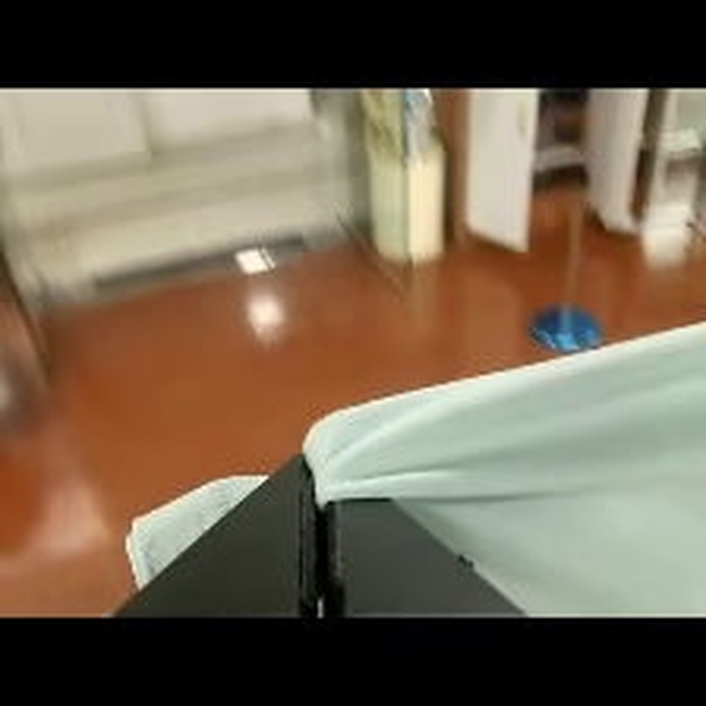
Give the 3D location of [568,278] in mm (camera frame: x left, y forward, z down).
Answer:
(-1179, 3719, -424)

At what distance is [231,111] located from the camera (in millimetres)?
3670

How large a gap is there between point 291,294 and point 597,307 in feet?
4.794

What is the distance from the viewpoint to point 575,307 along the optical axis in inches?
138.70

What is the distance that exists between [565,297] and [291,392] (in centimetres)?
142.3

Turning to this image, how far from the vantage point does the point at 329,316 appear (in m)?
3.614

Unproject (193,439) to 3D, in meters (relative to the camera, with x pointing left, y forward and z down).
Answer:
(0.521, 2.924, 0.288)

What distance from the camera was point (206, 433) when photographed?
295.3 centimetres

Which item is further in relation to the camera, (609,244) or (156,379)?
(609,244)

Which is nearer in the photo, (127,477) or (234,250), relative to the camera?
(127,477)

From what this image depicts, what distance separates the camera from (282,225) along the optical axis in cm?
407.7

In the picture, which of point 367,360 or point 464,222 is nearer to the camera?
point 367,360

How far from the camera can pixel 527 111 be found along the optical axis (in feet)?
11.561

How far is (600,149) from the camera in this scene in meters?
3.933

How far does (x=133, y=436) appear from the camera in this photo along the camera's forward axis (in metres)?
2.963

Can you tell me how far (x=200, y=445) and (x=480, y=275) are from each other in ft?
5.708

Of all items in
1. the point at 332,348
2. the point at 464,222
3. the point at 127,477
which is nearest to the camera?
the point at 127,477

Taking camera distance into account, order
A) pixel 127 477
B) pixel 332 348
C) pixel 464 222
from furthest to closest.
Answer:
pixel 464 222
pixel 332 348
pixel 127 477

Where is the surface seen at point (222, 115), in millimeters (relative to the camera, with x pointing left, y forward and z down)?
(516, 3662, -1212)

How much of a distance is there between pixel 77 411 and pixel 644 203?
3.208 m

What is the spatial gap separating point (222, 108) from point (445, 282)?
138.0cm

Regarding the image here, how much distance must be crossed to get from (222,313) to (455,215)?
140.7 cm

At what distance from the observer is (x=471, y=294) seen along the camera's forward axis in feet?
12.086
